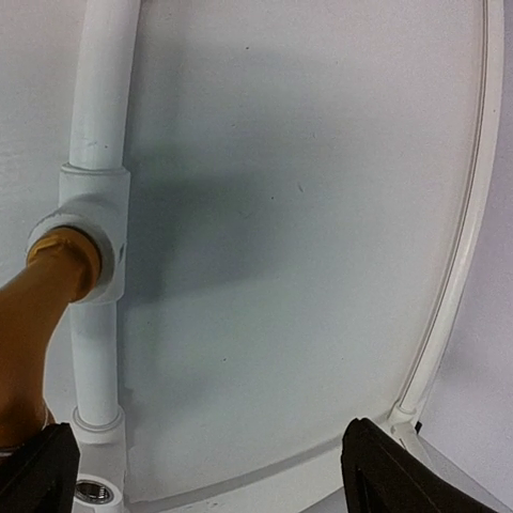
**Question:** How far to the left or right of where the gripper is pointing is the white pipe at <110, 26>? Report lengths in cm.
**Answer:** left 4.5 centimetres

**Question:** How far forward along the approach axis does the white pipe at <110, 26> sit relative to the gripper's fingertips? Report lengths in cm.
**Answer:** ~10.7 centimetres

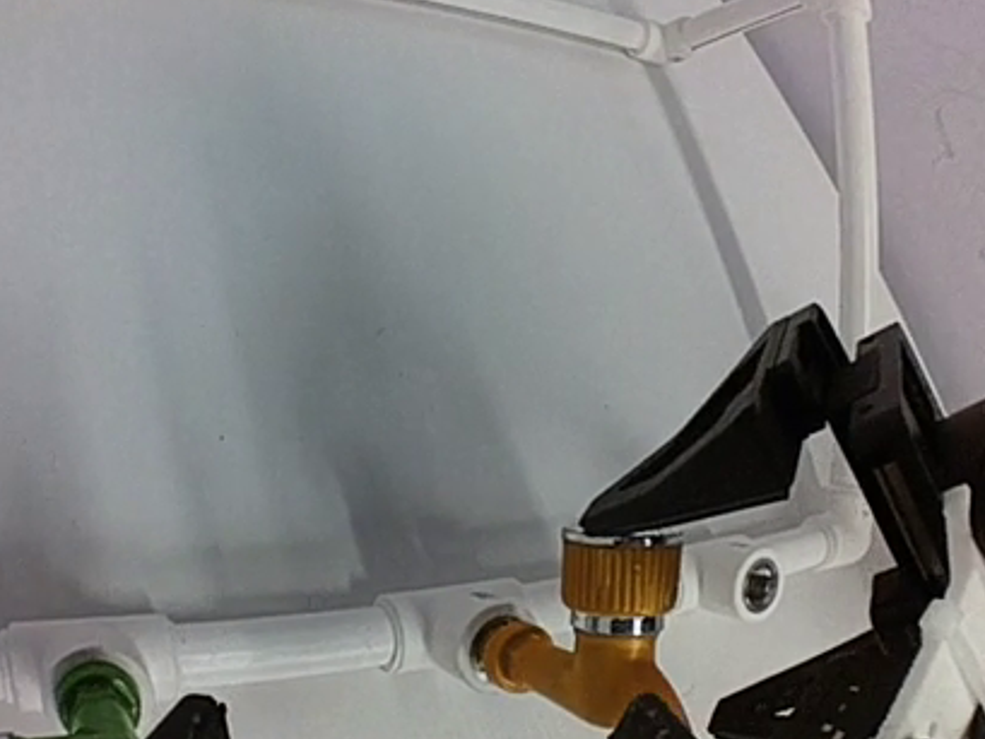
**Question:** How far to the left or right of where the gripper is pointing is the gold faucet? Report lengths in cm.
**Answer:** right 5.6 centimetres

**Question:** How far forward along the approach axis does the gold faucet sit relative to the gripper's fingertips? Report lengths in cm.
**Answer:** ~11.2 centimetres

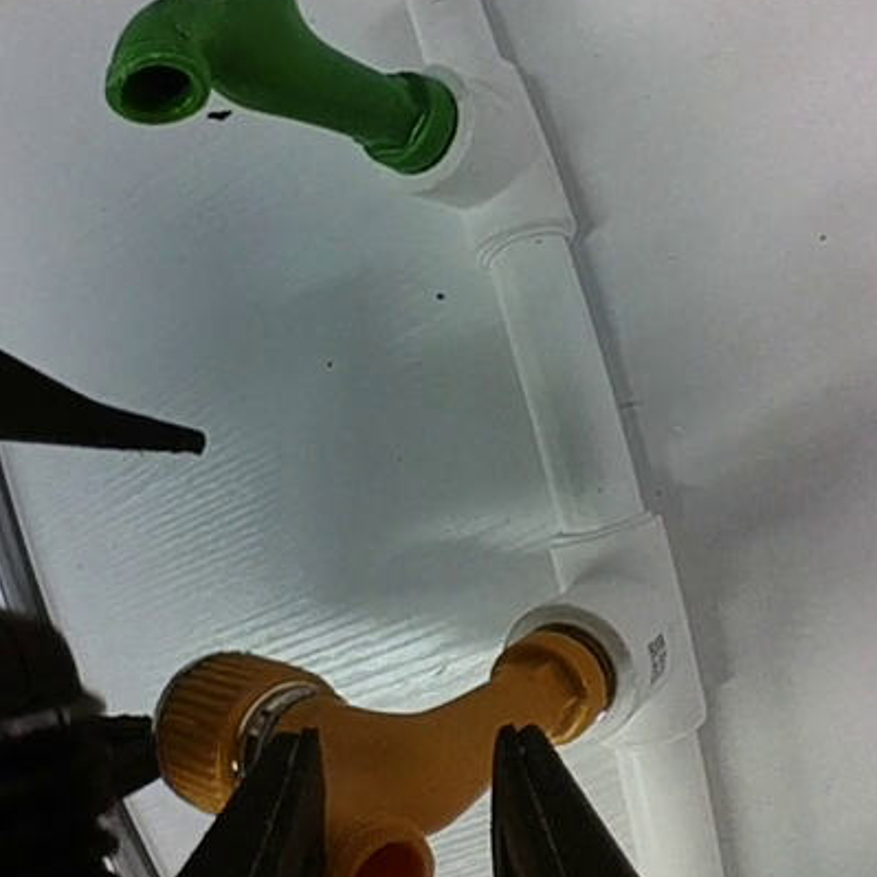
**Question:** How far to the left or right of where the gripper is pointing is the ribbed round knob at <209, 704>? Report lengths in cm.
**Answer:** left 4.0 centimetres

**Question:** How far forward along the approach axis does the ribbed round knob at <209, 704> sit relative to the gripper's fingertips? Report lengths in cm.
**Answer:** ~3.1 centimetres

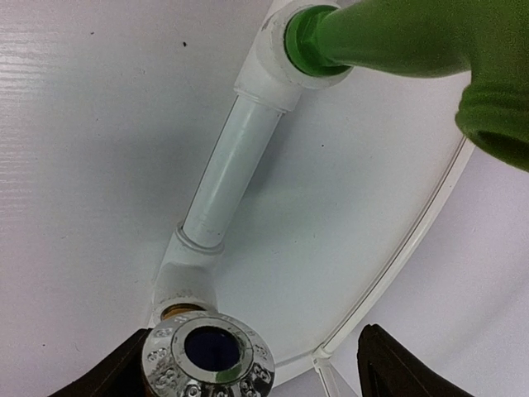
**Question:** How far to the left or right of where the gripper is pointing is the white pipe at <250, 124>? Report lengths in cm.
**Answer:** left 0.6 centimetres

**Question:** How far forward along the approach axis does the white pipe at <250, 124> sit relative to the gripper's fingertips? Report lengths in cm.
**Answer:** ~7.6 centimetres

